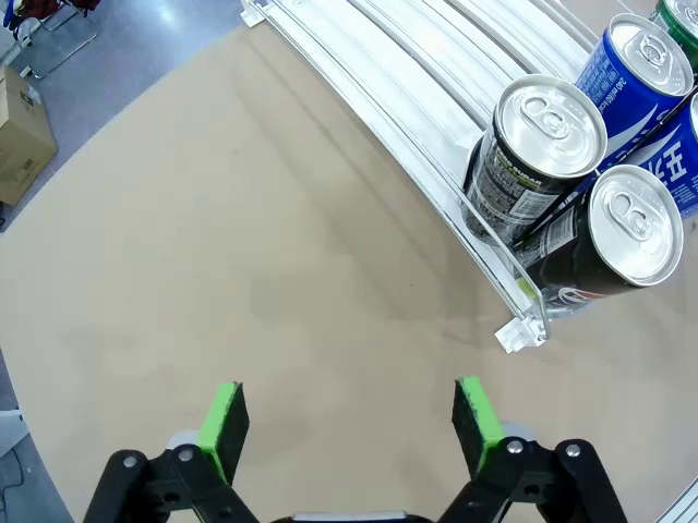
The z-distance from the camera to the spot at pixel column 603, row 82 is 147 mm.
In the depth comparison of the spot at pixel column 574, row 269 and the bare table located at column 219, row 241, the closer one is the spot at pixel column 574, row 269.
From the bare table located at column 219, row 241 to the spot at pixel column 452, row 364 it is 189 mm.
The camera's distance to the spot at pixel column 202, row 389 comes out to 267 mm.
